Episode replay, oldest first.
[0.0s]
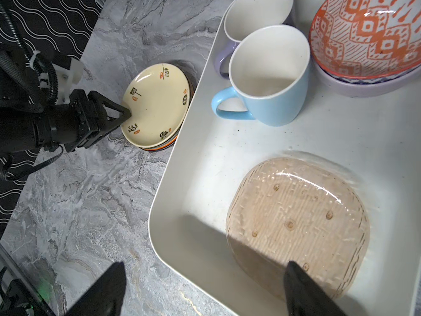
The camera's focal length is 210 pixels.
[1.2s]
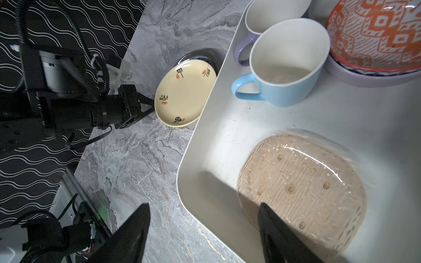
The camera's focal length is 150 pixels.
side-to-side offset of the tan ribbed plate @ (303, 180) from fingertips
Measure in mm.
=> 153 right
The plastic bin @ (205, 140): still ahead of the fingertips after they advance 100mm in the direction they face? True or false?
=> True.
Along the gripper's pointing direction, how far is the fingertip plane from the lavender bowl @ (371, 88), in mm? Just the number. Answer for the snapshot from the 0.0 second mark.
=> 151
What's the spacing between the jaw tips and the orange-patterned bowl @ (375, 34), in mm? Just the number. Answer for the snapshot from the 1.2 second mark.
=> 293
